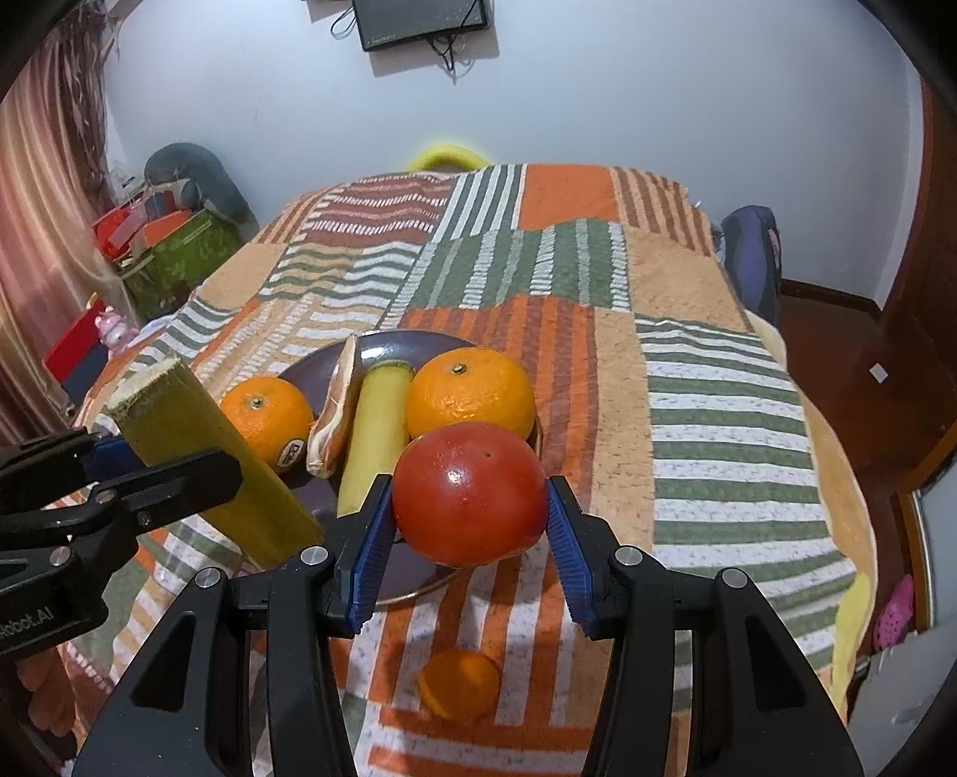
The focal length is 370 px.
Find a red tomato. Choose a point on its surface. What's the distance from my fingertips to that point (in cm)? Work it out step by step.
Where the fingertips would meet: at (470, 498), depth ≈ 12.9 cm
Red tomato: at (470, 497), depth ≈ 9.5 cm
Ahead = object depth - fingertip depth = 9.5 - 12.9 = -3.4 cm
Right of the fingertips ≈ 0.0 cm
Down from the fingertips ≈ -1.0 cm
Distance = sqrt(ahead^2 + right^2 + down^2) = sqrt((-3.4)^2 + 0.0^2 + (-1.0)^2) = 3.5 cm
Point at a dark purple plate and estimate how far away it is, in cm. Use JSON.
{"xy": [410, 575], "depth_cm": 15.4}
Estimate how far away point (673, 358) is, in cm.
22.6
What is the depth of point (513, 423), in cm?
17.2
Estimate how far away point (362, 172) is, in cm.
113.5
